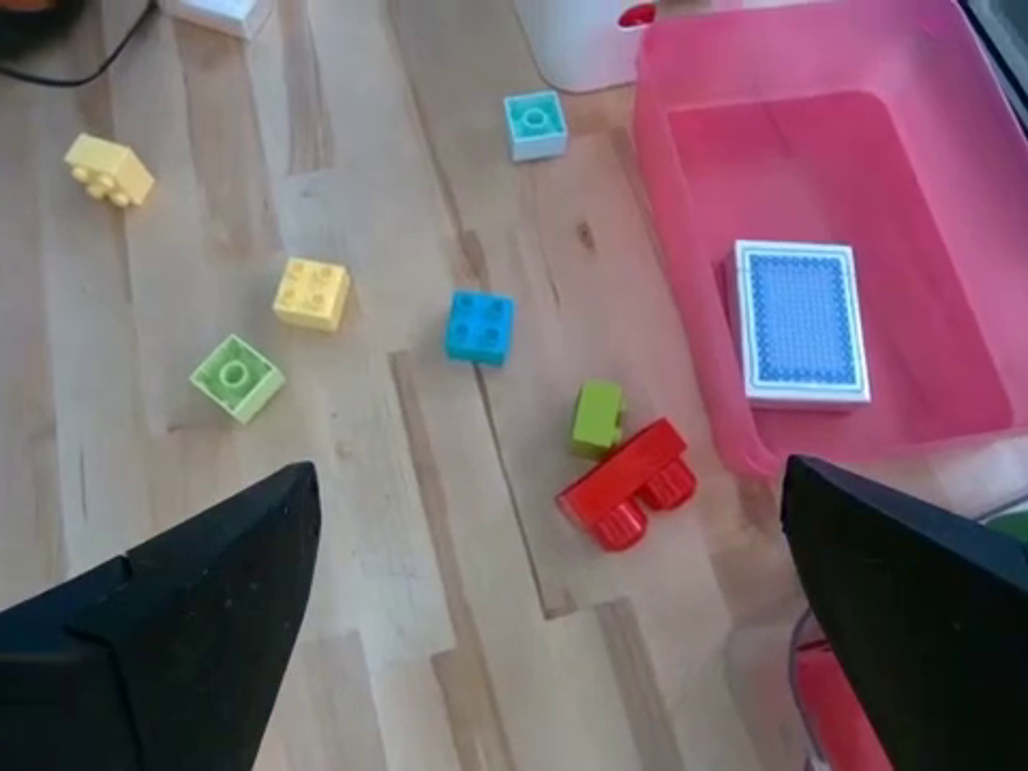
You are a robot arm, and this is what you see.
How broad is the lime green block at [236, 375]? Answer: about 3.7 centimeters
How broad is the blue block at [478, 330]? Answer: about 3.4 centimeters
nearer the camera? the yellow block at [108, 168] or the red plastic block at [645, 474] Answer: the red plastic block
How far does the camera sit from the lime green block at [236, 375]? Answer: about 35.8 centimeters
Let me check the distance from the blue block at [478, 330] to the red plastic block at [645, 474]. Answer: about 11.2 centimeters
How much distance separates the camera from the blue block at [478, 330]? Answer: about 36.4 centimeters
